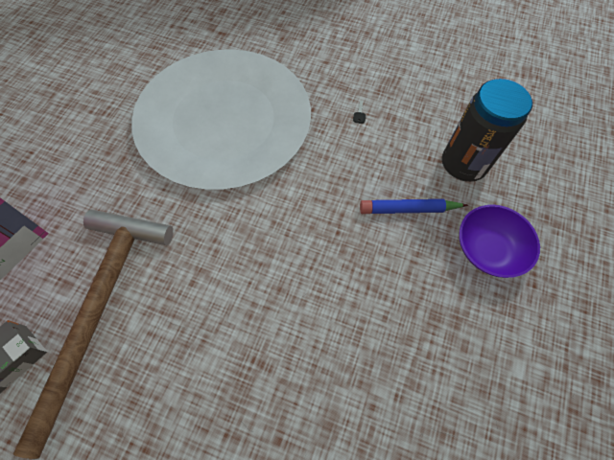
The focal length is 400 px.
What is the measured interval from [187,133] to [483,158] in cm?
41.9

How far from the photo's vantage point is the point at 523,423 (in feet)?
1.47

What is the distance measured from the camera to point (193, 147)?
0.60 m

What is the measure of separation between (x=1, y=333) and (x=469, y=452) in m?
0.53

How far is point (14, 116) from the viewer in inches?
24.55

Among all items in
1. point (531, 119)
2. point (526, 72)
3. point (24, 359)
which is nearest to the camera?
point (24, 359)

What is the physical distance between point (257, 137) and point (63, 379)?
15.49 inches

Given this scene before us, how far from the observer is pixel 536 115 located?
2.084 ft

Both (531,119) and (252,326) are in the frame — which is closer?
(252,326)

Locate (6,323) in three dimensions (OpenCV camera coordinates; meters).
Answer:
(-0.338, 0.105, 0.454)

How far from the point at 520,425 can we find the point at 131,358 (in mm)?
447

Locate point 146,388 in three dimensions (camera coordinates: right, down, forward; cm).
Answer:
(-18.3, 18.0, 46.0)

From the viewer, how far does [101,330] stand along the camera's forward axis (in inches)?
19.18

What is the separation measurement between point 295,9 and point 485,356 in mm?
650

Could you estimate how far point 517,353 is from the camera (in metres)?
0.48

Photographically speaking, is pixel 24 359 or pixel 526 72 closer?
pixel 24 359

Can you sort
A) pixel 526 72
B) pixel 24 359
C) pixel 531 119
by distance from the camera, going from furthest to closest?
pixel 526 72 → pixel 531 119 → pixel 24 359

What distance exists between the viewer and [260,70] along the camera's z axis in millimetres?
654

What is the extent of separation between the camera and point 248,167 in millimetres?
575

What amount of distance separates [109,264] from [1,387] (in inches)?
6.74

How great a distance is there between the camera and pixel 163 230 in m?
0.52

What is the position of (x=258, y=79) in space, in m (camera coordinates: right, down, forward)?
(-0.078, -0.243, 0.650)
